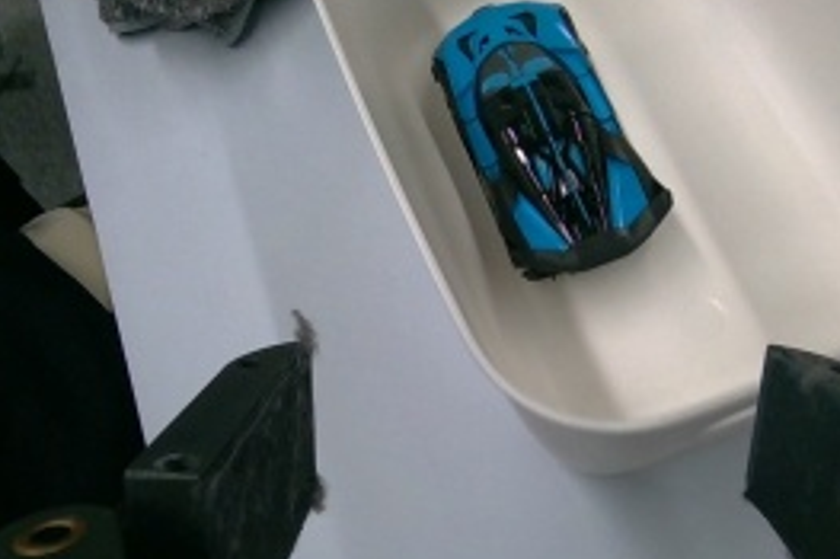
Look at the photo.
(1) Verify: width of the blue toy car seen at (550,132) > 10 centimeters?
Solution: No
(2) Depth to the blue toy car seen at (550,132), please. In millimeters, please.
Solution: 290 millimeters from the camera.
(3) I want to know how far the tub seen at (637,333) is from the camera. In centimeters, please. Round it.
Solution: The camera is 30 centimeters from the tub seen at (637,333).
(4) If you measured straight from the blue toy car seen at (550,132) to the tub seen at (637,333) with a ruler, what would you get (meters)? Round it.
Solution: approx 0.09 meters
